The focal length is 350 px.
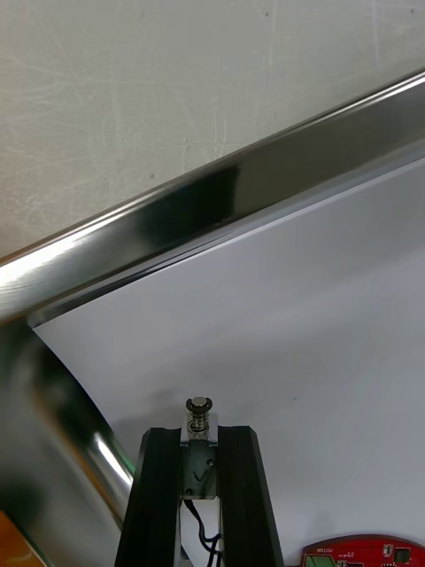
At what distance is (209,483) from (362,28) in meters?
0.12

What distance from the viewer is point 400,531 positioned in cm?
13.3

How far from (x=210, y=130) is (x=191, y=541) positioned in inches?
5.56

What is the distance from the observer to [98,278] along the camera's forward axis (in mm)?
71

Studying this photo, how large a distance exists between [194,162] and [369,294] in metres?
0.07

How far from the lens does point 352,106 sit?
2.56 inches

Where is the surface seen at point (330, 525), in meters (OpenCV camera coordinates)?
(0.048, 0.095, 0.130)

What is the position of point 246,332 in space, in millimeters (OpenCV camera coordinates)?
(13, 17, 105)

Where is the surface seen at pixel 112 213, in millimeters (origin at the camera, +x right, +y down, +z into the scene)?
(-18, -12, 68)

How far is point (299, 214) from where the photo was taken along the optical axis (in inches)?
3.79

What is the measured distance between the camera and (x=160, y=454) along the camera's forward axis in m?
0.09

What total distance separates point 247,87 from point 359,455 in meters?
0.12

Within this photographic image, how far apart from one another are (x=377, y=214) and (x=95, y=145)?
3.15 inches

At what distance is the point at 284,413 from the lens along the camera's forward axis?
0.11 metres

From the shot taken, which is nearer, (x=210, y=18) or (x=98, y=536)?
(x=210, y=18)

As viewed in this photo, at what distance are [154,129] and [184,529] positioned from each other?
0.13m

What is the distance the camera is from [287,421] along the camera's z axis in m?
0.12

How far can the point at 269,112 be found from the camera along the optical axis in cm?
9.2

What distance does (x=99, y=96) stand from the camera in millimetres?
89
